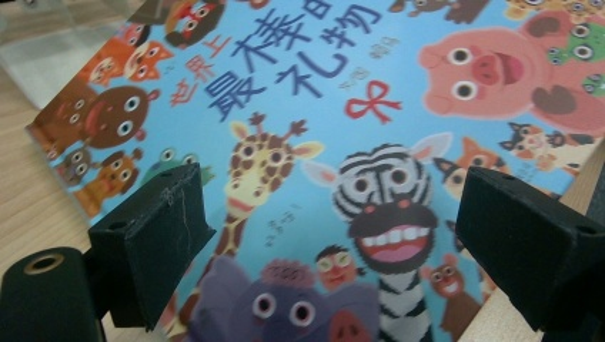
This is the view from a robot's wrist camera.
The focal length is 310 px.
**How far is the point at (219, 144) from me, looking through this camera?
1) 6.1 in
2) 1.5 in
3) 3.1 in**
1

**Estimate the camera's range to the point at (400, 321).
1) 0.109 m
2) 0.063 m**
1

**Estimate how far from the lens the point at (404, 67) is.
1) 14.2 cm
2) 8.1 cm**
1

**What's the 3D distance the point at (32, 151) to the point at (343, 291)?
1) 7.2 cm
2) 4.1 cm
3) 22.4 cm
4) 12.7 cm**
3

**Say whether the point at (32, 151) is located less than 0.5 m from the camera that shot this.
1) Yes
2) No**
1

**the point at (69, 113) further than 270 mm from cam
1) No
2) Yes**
1

